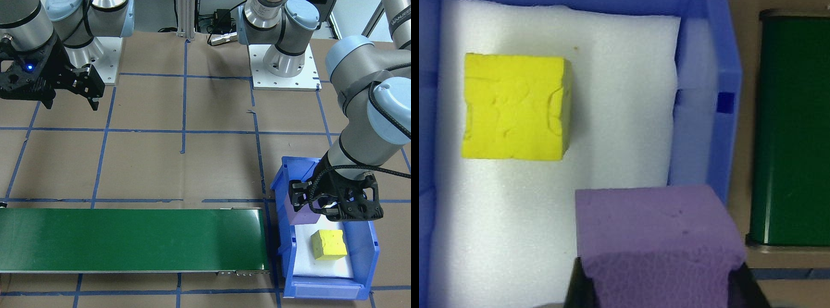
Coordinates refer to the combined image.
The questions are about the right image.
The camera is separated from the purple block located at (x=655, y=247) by 5.5 inches.
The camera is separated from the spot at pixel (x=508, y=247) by 12.8 inches.
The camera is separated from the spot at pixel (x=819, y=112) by 11.0 inches.
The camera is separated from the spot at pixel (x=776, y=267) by 14.5 inches.
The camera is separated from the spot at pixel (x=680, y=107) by 11.6 inches.
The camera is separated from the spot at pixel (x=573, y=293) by 5.0 inches.
